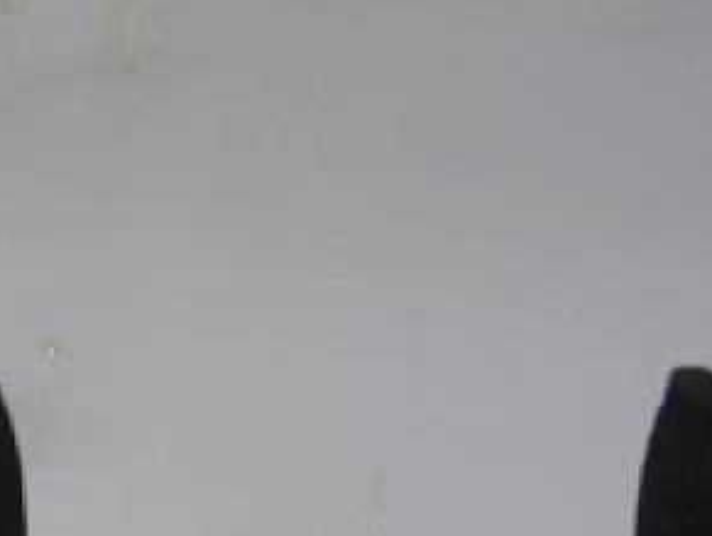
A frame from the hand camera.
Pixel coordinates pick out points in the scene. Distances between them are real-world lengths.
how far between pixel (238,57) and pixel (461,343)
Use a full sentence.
Pixel (461,343) lies at a distance from pixel (238,57) of about 141 millimetres.

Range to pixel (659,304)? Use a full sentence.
Pixel (659,304) has a depth from the camera of 377 millimetres.

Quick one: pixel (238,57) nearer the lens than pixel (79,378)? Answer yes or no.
No.

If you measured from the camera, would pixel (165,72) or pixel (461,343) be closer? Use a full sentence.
The nearer to the camera, of pixel (165,72) and pixel (461,343), is pixel (461,343).

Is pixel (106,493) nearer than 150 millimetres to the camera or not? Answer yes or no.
No.

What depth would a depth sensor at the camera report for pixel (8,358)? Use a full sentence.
From the viewpoint of this photo, pixel (8,358) is 357 millimetres away.

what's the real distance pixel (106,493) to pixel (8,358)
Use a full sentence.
The Euclidean distance from pixel (106,493) to pixel (8,358) measures 54 millimetres.

